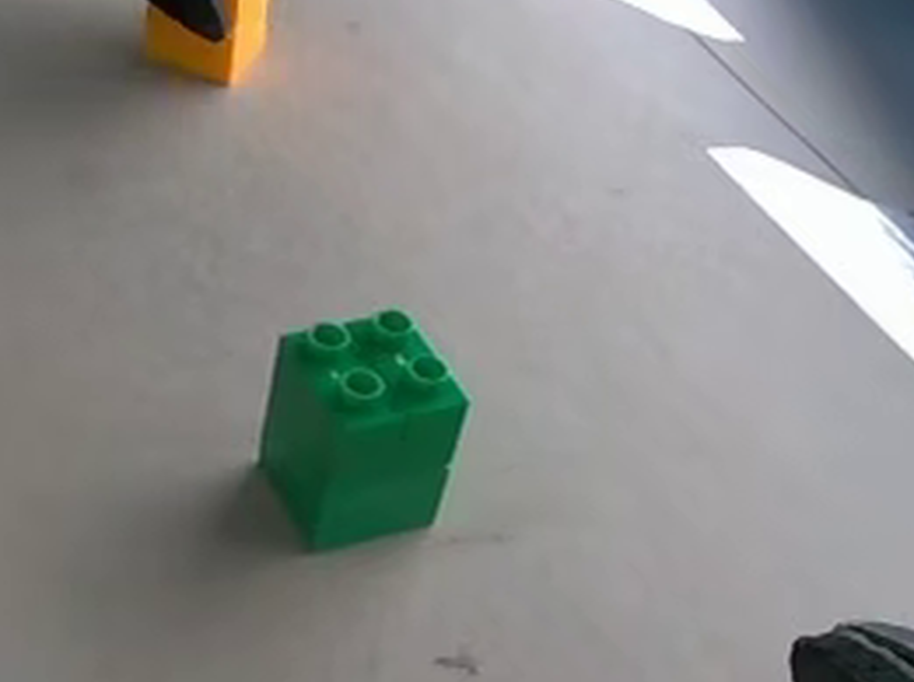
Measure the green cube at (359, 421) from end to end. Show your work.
Real size: about 4.8 cm
Endpoints: (335, 323), (388, 533)
Size in the image = sqrt((388 - 335)^2 + (533 - 323)^2) = 217 px
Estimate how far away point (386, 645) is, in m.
0.288
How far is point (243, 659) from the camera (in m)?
0.279
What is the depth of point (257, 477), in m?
0.312
